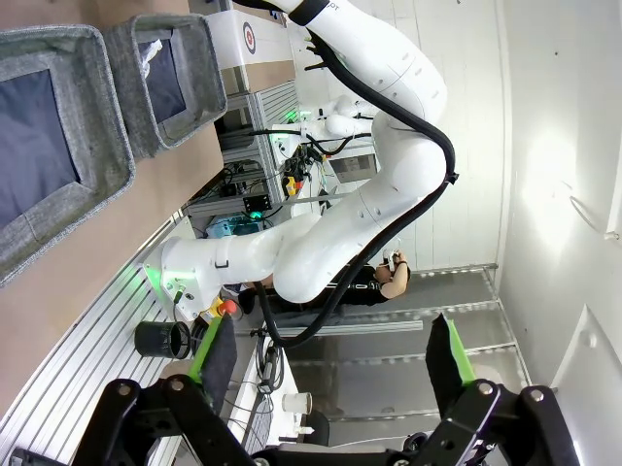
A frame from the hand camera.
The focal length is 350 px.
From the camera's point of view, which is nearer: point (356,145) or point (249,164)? I'd say point (249,164).
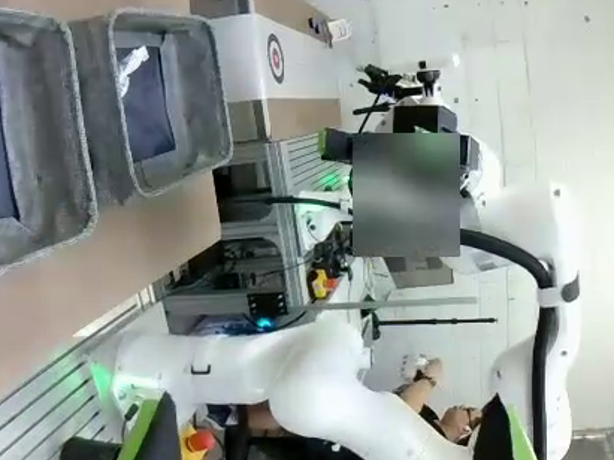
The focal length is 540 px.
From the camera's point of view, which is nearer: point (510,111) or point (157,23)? I'd say point (157,23).
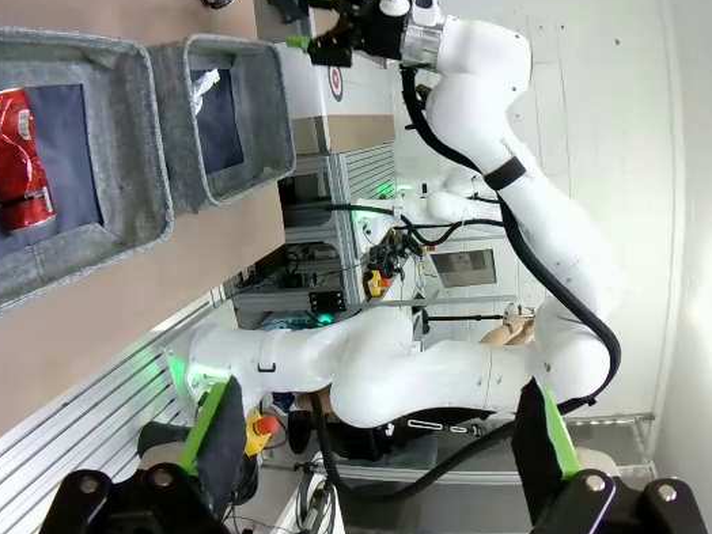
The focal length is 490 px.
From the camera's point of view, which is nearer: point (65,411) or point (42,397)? I'd say point (42,397).
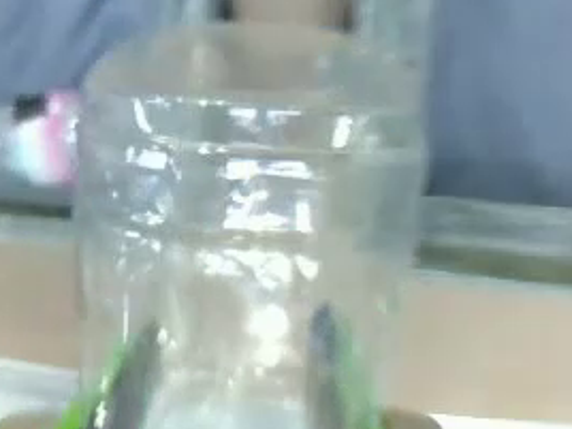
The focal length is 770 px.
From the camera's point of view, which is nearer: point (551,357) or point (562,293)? I'd say point (562,293).
